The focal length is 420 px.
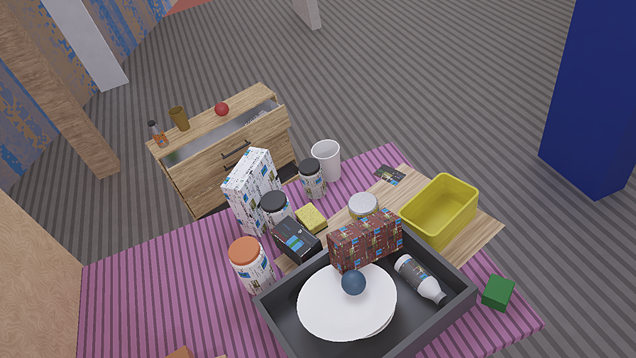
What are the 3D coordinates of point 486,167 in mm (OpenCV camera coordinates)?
(918, -64, 2267)

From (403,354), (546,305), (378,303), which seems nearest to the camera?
(403,354)

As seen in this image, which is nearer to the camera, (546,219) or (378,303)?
(378,303)

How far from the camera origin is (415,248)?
3.306ft

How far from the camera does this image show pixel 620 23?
59.70 inches

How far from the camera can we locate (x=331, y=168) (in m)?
1.23

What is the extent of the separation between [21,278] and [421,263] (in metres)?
0.93

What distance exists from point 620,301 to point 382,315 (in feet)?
4.39

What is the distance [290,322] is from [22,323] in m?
0.58

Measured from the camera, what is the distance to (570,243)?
1.86 meters

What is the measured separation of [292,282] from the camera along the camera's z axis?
0.99 m

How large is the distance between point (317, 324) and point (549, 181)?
173.1 cm

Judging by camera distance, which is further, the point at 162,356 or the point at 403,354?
the point at 162,356

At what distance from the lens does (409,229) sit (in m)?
1.01

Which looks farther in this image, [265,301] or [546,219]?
[546,219]

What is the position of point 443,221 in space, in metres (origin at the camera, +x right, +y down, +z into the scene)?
(0.329, 0.113, 1.092)

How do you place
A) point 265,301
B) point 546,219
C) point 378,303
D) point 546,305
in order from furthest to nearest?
point 546,219 → point 546,305 → point 265,301 → point 378,303

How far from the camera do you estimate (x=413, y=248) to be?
1.02m

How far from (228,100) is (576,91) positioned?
1560 mm

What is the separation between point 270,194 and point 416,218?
39.8 cm

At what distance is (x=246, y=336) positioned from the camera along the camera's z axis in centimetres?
97.9

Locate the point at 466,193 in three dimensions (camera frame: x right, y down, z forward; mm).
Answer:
(384, 38, 1075)

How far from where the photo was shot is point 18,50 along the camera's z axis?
220.1 centimetres
